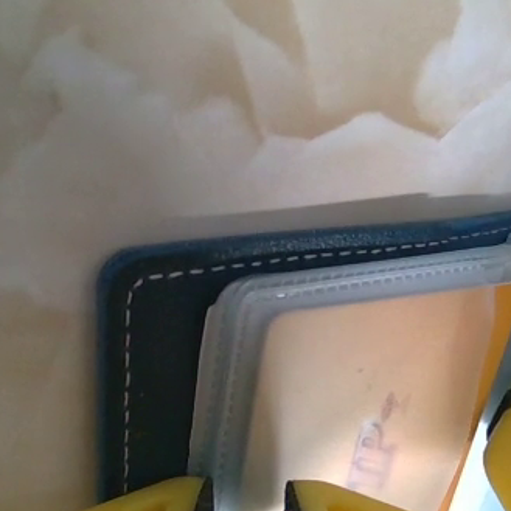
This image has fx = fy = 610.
Is the orange card near [381, 373] to the left of the fingers?
a: Yes b: No
Answer:
b: No
How should the gripper move laterally to back off from the holder near [154, 358]: to the right or to the left?
a: right b: left
Answer:
a: right
